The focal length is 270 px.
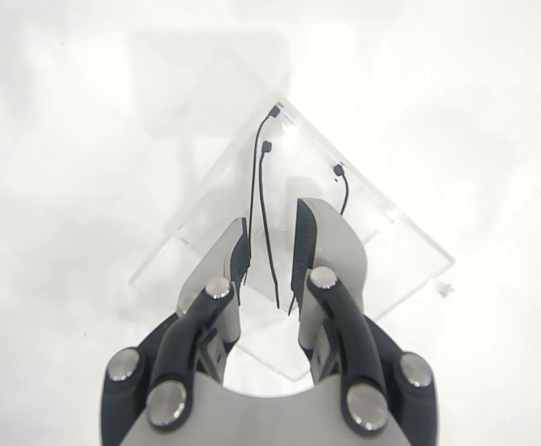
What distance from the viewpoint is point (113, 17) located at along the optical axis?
0.103 metres

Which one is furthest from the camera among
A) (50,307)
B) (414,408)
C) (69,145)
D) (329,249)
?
(50,307)

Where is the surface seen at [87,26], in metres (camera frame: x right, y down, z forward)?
(-0.074, -0.080, 0.104)

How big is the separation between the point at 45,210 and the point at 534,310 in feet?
0.947

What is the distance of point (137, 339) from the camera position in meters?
0.174

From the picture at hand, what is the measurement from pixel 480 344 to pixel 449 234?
0.091m

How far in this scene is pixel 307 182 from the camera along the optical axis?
132 mm

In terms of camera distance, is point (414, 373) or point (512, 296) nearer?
point (414, 373)

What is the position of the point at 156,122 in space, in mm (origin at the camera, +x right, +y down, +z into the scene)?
(-53, -47, 119)

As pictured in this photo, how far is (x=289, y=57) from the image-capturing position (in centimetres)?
11.0

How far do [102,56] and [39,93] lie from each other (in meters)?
0.034

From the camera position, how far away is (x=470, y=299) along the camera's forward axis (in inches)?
6.36

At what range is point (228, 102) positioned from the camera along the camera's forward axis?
0.382 feet

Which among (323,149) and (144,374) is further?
(323,149)

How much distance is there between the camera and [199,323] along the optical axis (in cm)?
7.6

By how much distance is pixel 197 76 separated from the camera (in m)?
0.112

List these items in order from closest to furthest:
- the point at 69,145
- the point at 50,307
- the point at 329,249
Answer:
the point at 329,249, the point at 69,145, the point at 50,307

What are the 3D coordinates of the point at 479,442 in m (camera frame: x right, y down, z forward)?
(0.173, 0.181, 0.222)

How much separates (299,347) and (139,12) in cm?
19.7

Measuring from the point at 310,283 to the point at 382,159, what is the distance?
0.078m

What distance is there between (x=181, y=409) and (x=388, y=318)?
0.480 feet

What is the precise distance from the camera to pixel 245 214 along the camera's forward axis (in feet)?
0.454

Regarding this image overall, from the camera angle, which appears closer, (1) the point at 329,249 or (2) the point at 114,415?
(2) the point at 114,415
